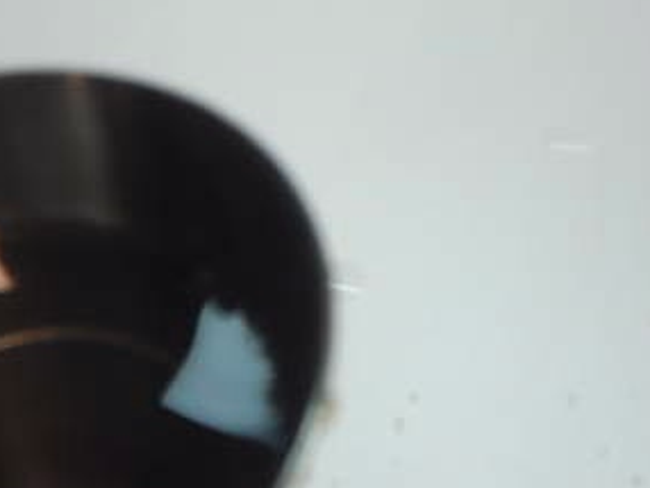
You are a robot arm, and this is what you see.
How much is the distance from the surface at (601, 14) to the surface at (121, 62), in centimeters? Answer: 12.5 centimeters
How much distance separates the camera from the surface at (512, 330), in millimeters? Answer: 204 millimeters
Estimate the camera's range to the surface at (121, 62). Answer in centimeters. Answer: 26.7 centimeters
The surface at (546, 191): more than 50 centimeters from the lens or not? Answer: no
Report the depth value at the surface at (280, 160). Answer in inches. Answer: 9.4 inches
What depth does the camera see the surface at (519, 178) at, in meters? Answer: 0.230 meters
